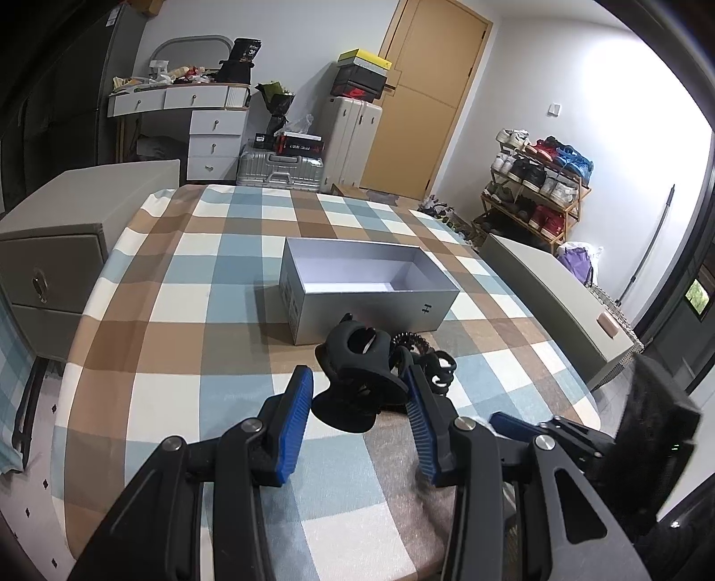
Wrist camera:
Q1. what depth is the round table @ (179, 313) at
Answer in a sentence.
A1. The round table @ (179, 313) has a depth from the camera of 238 mm.

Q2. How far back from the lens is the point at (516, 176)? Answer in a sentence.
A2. The point at (516, 176) appears at a camera distance of 1308 mm.

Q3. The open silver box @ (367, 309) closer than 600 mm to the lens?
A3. Yes.

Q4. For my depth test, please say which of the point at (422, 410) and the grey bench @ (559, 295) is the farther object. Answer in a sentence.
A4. Of the point at (422, 410) and the grey bench @ (559, 295), the more remote from the camera is the grey bench @ (559, 295).

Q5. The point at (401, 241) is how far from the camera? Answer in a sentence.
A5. Relative to the camera, the point at (401, 241) sits at a depth of 519 mm.

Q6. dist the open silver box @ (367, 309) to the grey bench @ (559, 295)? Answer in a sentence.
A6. The grey bench @ (559, 295) lies at a distance from the open silver box @ (367, 309) of about 452 mm.

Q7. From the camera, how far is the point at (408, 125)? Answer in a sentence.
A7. Seen from the camera, the point at (408, 125) lies at a depth of 1955 mm.

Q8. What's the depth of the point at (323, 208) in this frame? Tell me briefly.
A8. The camera depth at the point at (323, 208) is 544 mm.

